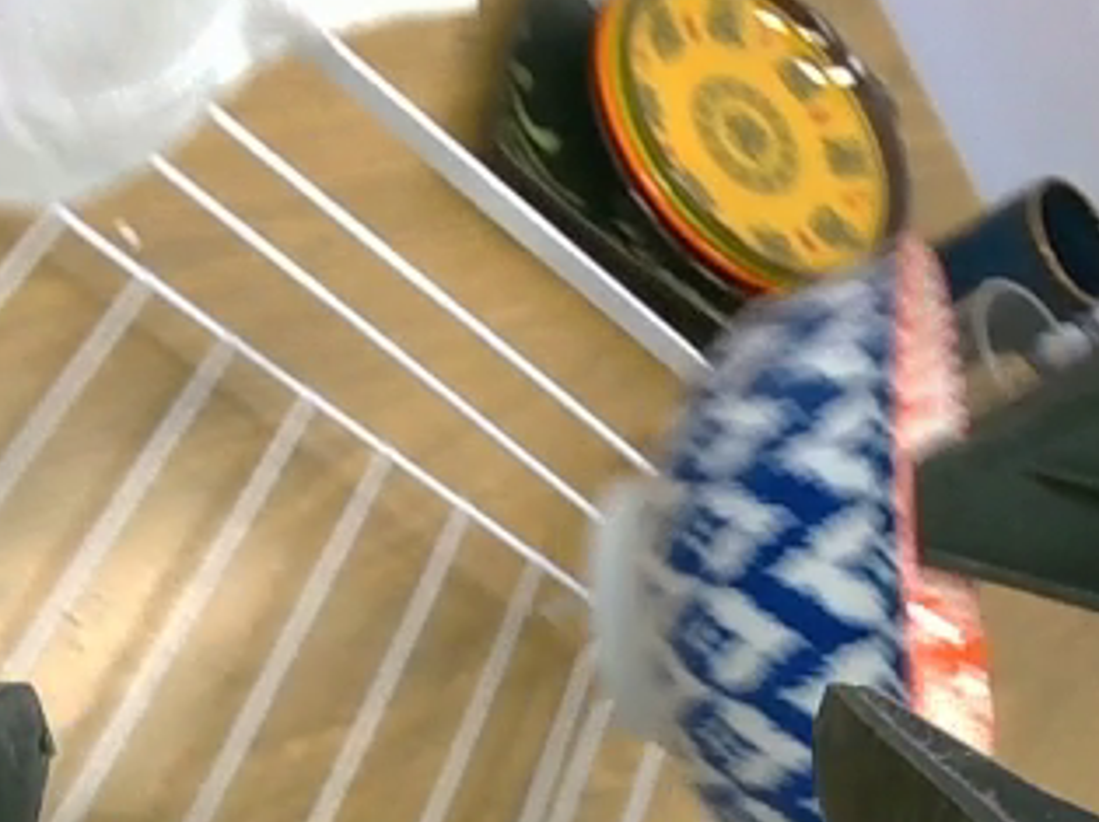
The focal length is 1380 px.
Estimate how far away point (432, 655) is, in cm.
44.1
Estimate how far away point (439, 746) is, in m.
0.431
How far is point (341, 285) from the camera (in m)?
0.465
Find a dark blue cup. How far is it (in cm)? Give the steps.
Position in the image: (1048, 243)
Opposite edges: (999, 202), (1058, 321)
Size in pixels = sqrt((1058 - 999)^2 + (321 - 202)^2) = 133 px
Actual size ≈ 5.8 cm
Depth = focal length * actual size / size in pixels = 1380 * 5.8 / 133 = 60.2 cm
